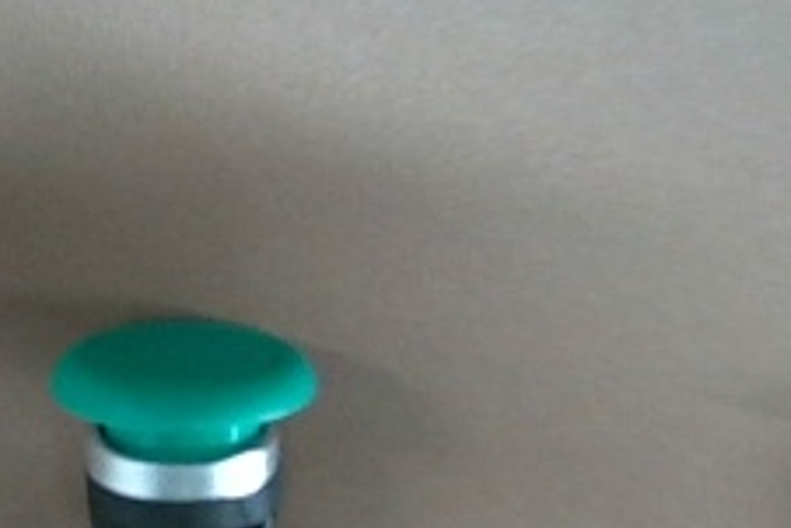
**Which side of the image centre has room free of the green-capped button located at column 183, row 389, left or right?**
right

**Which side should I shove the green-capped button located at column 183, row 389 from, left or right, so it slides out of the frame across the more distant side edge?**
left

